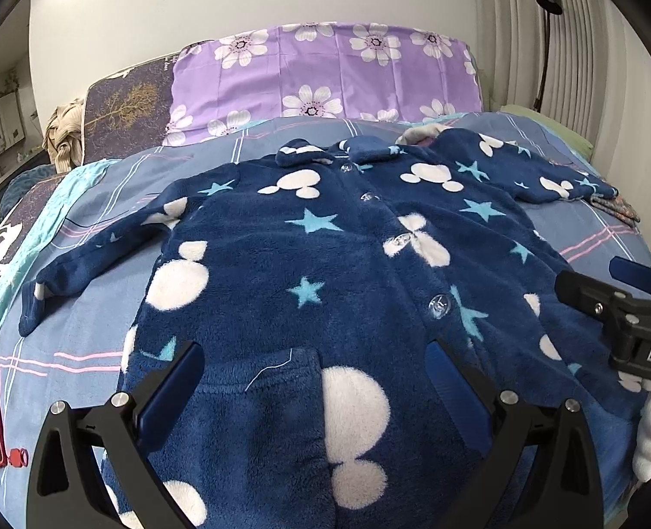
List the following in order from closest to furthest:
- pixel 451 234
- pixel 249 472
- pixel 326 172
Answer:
pixel 249 472, pixel 451 234, pixel 326 172

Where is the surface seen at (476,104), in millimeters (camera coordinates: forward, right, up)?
(1016, 779, 814)

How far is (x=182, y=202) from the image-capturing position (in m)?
0.28

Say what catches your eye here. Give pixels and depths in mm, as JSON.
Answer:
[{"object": "navy fleece baby romper", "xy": [311, 261], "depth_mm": 226}, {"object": "purple flowered pillow", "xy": [323, 72], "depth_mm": 915}]

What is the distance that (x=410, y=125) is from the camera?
2.831 feet

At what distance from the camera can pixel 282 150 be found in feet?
1.33

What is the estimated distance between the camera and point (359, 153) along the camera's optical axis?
0.39m

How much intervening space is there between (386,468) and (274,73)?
47.91 inches

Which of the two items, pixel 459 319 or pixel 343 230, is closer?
pixel 459 319

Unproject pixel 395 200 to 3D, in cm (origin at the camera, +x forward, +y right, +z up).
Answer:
(30.1, 8.3, 7.6)

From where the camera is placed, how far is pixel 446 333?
0.520 feet

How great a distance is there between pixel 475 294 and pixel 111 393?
311 mm

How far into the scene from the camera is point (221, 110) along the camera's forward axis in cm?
89.3

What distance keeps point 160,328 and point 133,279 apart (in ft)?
0.38

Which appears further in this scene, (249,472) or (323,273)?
(323,273)

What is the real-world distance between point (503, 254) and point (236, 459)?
27.5cm

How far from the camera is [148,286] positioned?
0.701ft

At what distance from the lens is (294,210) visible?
29.2cm
